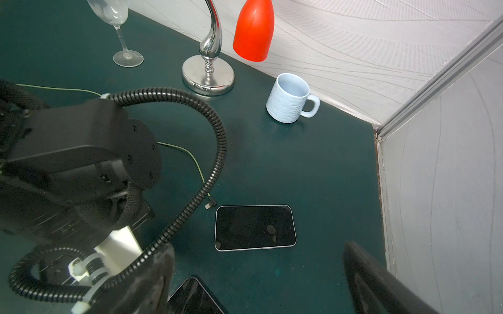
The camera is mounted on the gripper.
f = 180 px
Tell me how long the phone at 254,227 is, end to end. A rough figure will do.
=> 0.15 m
